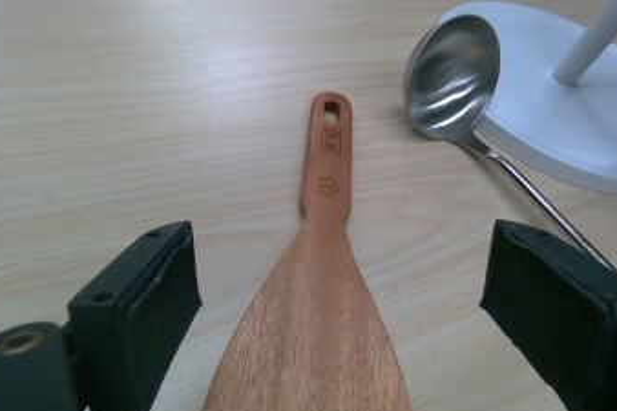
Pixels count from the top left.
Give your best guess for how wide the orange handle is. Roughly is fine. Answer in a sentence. The orange handle has a width of 2 cm.
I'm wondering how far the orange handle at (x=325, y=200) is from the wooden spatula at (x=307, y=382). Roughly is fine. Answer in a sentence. The direct distance between the wooden spatula at (x=307, y=382) and the orange handle at (x=325, y=200) works out to 8 cm.
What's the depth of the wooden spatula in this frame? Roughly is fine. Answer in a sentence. The z-distance from the camera to the wooden spatula is 14 cm.
